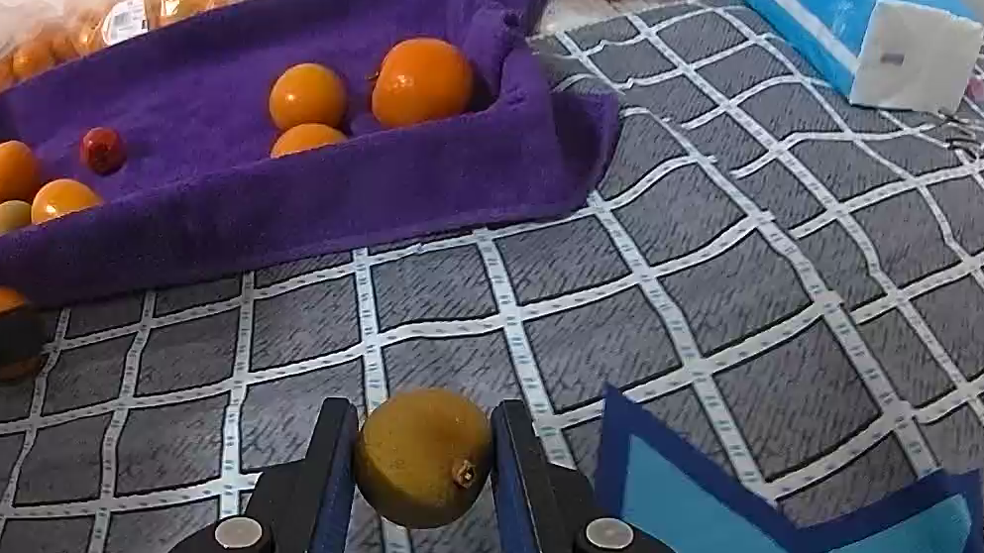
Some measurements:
camera-frame move from the small yellow fruit at [425, 453] to the oval orange fruit at [310, 95]: 49 mm to the left, 104 mm up and 152 mm forward
Judged by distance to the camera, the larger orange at [425, 77] versus the small yellow fruit at [425, 453] is farther.
Looking at the image, the larger orange at [425, 77] is positioned relative to the small yellow fruit at [425, 453] in this vertical direction: up.
